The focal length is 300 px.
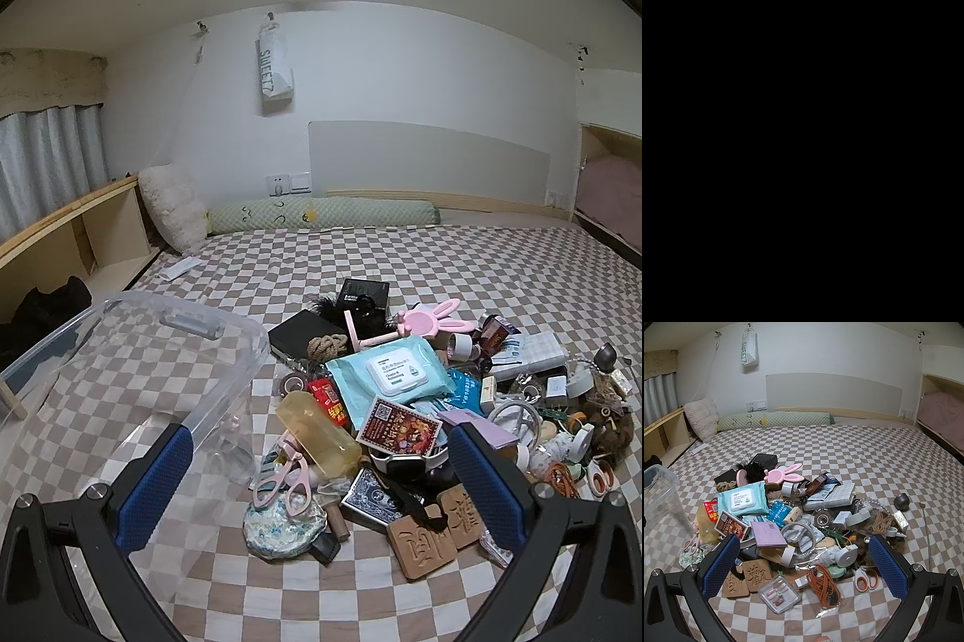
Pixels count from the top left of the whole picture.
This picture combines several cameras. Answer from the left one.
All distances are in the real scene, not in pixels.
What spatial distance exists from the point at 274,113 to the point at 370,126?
37.3 cm

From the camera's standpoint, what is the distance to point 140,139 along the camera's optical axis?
868 millimetres

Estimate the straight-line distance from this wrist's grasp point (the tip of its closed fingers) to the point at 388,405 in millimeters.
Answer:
220

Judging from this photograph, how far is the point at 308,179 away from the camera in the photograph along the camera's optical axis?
1117mm

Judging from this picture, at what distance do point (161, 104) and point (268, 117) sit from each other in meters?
0.428

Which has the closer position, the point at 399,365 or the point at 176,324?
the point at 176,324

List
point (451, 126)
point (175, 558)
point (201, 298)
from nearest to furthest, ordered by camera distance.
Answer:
point (175, 558) < point (201, 298) < point (451, 126)

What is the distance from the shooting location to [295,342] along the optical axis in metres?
0.500

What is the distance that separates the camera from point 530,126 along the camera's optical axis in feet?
3.360

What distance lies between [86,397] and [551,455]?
62.6 cm

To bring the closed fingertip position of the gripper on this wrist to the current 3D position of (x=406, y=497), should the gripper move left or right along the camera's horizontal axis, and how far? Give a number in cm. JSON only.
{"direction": "right", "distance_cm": 9.8}

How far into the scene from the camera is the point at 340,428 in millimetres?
329

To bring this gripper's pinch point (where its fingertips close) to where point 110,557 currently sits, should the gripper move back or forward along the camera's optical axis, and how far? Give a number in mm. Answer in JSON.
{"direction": "back", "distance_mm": 88}

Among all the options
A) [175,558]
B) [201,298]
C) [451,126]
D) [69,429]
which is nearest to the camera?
[175,558]

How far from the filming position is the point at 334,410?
0.353m

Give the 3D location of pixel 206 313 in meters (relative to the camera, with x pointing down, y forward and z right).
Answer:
(-0.010, 0.306, -0.121)

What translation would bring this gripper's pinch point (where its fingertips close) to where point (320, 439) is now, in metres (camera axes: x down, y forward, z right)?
(0.088, 0.186, 0.002)

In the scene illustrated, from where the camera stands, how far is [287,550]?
24.2cm

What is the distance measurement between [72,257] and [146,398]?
75.7 cm

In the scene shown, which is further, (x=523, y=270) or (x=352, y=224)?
(x=352, y=224)

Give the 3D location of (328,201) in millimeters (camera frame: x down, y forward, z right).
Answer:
(-461, 1105, 26)

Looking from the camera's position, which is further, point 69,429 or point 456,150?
point 456,150

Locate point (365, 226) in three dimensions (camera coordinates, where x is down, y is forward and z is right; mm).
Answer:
(-368, 1130, 171)

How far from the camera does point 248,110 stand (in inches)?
35.83

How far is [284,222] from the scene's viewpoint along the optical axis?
3.486 ft

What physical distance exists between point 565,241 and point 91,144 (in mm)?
2104

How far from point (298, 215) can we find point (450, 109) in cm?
84.4
